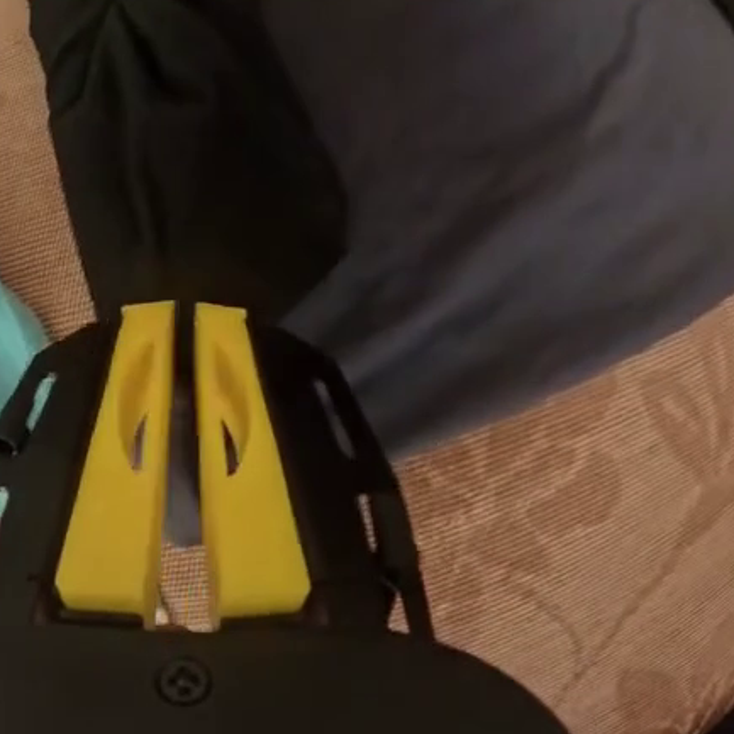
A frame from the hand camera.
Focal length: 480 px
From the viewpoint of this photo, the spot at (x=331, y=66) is 197 millimetres away.
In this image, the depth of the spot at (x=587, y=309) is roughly 220 millimetres.
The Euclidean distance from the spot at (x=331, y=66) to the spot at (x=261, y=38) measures 35 millimetres.
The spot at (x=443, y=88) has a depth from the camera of 208 millimetres.
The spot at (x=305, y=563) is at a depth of 70 millimetres.
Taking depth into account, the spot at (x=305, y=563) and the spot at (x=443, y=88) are 216 millimetres apart.
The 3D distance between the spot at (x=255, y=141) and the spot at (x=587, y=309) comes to 168 millimetres.
